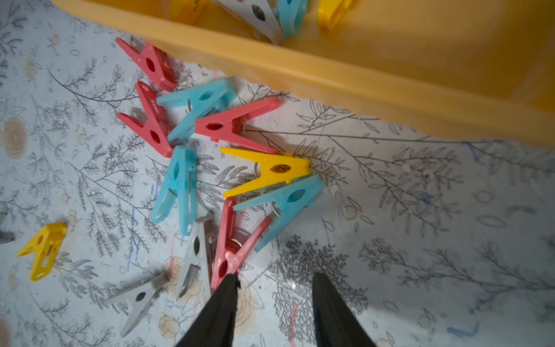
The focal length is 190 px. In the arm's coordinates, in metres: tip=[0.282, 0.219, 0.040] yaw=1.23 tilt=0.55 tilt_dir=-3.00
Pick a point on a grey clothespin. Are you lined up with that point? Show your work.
Grey clothespin: pixel (201, 248)
Going straight down, the gripper lands at: (288, 260)
Offset right in the image ≈ -0.055 m
Offset up in the image ≈ 0.005 m
Image right, in the arm's axes = (cos(yaw), sin(yaw)) = (cos(1.23), sin(1.23)) = (0.334, 0.942)
Image up, in the arm's axes = (-sin(yaw), cos(yaw)) = (-0.942, 0.334)
Move = offset right × image right + offset up × image up = -0.055 × (0.334, 0.942) + 0.005 × (-0.942, 0.334) = (-0.023, -0.050) m
New position = tip + move = (0.282, 0.219) + (-0.023, -0.050) = (0.259, 0.169) m
Distance to move = √((-0.023)² + (-0.050)²) = 0.055 m
Lined up (within 0.02 m)? 0.055 ≥ 0.02, so no
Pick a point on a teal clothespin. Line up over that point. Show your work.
Teal clothespin: pixel (180, 180)
Going straight down, the gripper lands at: (288, 260)
Offset right in the image ≈ -0.071 m
Offset up in the image ≈ 0.047 m
Image right, in the arm's axes = (cos(yaw), sin(yaw)) = (cos(1.23), sin(1.23)) = (0.334, 0.942)
Image up, in the arm's axes = (-sin(yaw), cos(yaw)) = (-0.942, 0.334)
Move = offset right × image right + offset up × image up = -0.071 × (0.334, 0.942) + 0.047 × (-0.942, 0.334) = (-0.068, -0.051) m
New position = tip + move = (0.282, 0.219) + (-0.068, -0.051) = (0.214, 0.168) m
Distance to move = √((-0.068)² + (-0.051)²) = 0.085 m
Already lined up (within 0.02 m)? 0.085 ≥ 0.02, so no
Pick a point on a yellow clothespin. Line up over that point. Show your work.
Yellow clothespin: pixel (45, 242)
Going straight down, the gripper lands at: (288, 260)
Offset right in the image ≈ -0.213 m
Offset up in the image ≈ -0.006 m (as if seen from straight overhead; perspective puts the point's pixel above the landing spot)
Image right, in the arm's axes = (cos(yaw), sin(yaw)) = (cos(1.23), sin(1.23)) = (0.334, 0.942)
Image up, in the arm's axes = (-sin(yaw), cos(yaw)) = (-0.942, 0.334)
Move = offset right × image right + offset up × image up = -0.213 × (0.334, 0.942) + (-0.006) × (-0.942, 0.334) = (-0.065, -0.203) m
New position = tip + move = (0.282, 0.219) + (-0.065, -0.203) = (0.217, 0.016) m
Distance to move = √((-0.065)² + (-0.203)²) = 0.213 m
Already lined up (within 0.02 m)? 0.213 ≥ 0.02, so no
